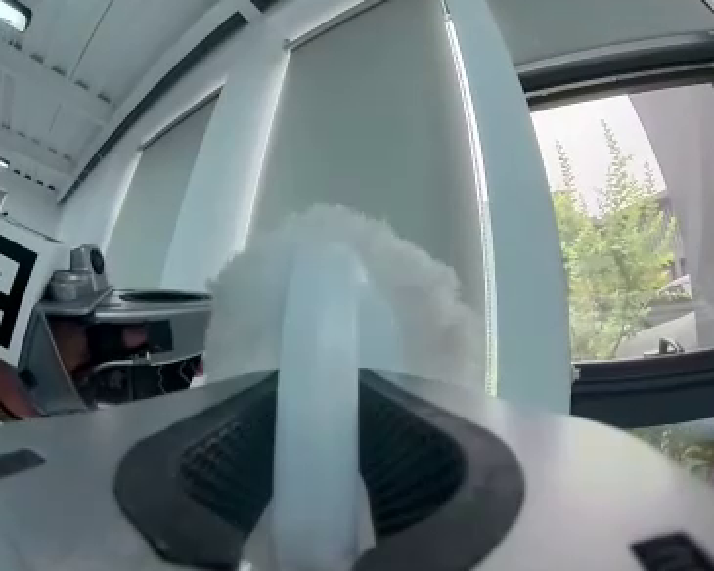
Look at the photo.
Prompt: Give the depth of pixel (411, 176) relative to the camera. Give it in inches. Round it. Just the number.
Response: 26

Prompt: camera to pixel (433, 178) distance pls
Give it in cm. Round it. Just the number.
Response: 64

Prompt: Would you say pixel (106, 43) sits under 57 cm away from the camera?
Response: No.

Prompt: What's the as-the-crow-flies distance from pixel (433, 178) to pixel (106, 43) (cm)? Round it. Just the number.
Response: 226

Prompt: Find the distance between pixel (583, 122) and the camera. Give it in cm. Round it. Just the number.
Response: 62

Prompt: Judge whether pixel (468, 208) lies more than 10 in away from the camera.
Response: Yes.

